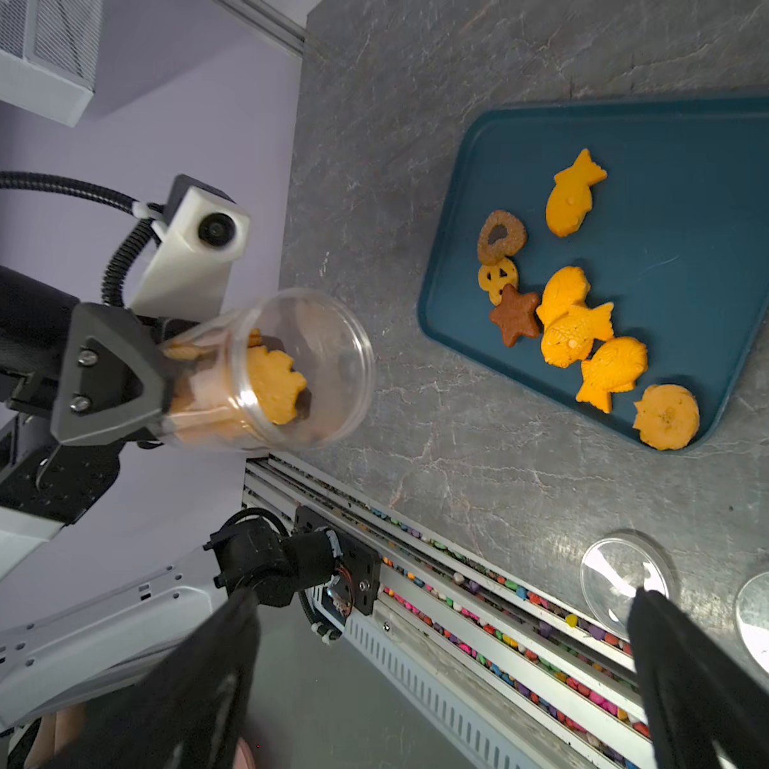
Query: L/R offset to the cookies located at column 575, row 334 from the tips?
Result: right: 0.100 metres
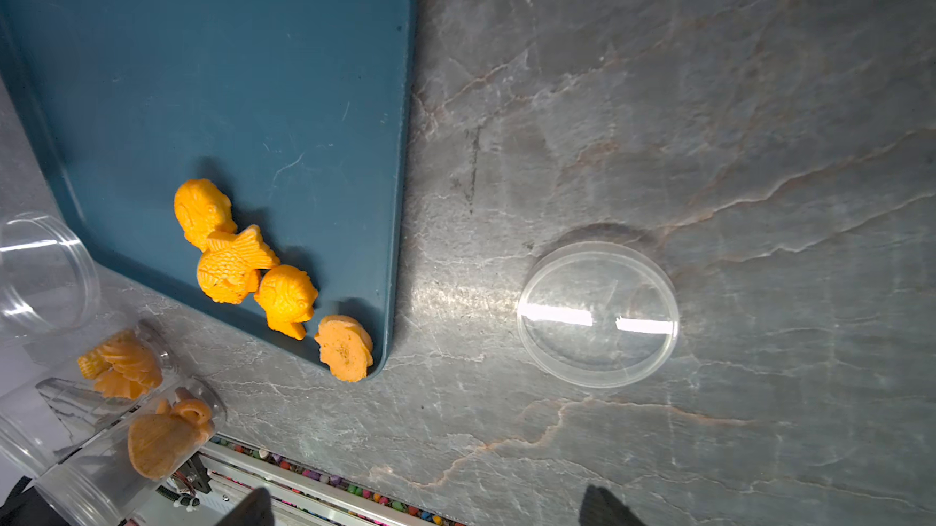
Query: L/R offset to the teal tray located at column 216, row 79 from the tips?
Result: left: 0.114 metres
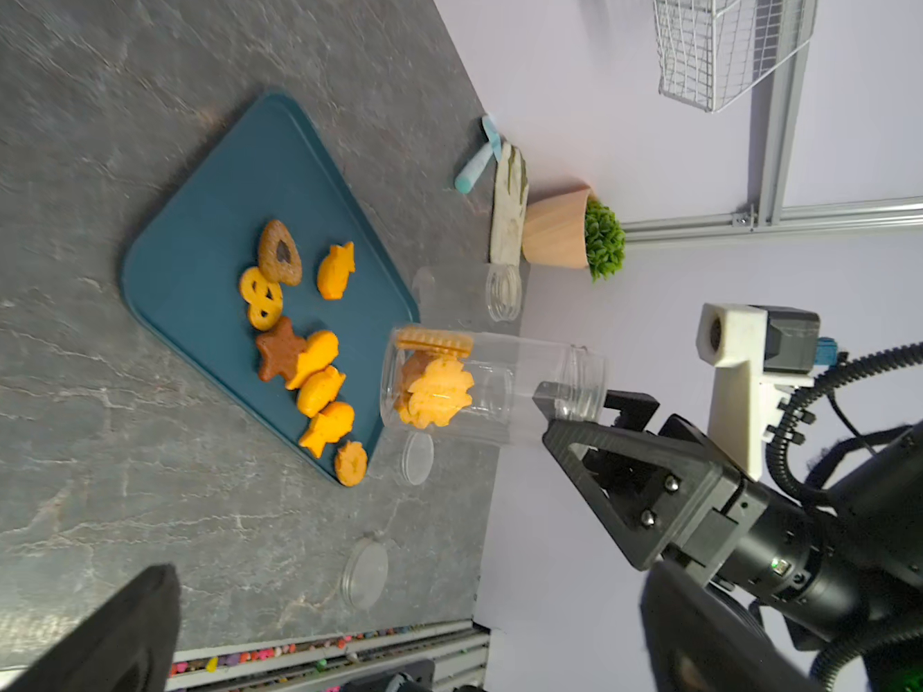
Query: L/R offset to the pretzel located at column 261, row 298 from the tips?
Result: left: 0.109 metres
